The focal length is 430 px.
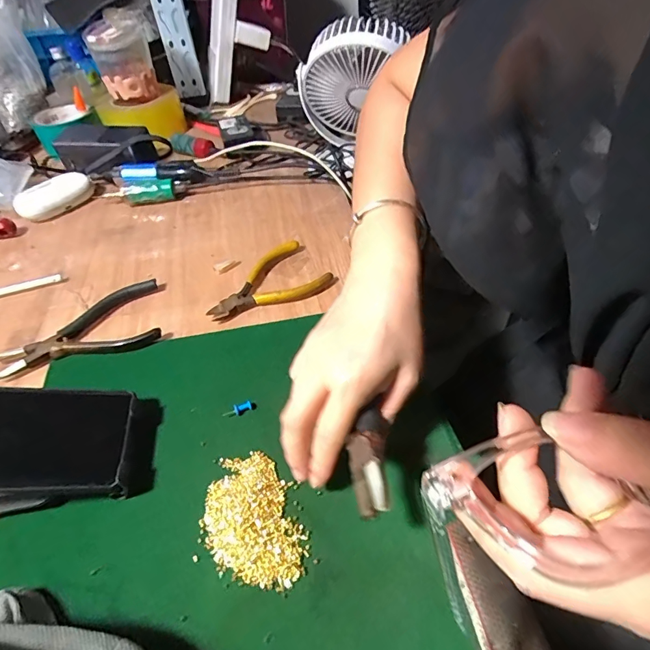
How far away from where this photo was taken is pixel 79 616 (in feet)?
0.802

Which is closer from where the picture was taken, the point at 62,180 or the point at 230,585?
the point at 230,585

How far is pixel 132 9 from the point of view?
68.5cm

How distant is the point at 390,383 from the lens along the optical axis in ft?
0.835

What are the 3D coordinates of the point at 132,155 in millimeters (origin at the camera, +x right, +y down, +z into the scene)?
(-260, -228, 580)

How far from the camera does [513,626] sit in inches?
8.76

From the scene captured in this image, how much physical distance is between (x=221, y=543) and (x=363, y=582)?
0.088 meters

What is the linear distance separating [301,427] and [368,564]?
9.1 centimetres

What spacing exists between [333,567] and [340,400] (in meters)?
0.101

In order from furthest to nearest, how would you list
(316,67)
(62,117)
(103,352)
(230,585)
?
1. (62,117)
2. (316,67)
3. (103,352)
4. (230,585)

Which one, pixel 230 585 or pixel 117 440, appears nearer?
pixel 230 585

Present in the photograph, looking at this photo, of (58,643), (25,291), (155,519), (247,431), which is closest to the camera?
(58,643)

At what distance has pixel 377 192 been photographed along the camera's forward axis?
1.003 feet

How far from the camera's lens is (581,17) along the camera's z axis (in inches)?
8.75

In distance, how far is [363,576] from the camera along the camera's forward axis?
25.1 cm

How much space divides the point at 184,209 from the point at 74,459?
351 millimetres

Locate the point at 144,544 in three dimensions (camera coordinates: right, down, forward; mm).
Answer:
(-113, 137, 270)

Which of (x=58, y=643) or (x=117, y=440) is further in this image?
(x=117, y=440)

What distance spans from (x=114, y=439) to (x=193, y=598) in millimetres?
114

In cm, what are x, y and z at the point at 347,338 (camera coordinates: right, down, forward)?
(1.3, 0.8, 25.7)

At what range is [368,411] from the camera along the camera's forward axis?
25.2 cm

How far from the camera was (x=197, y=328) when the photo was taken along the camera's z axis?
39.2 centimetres

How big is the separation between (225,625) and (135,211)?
472mm
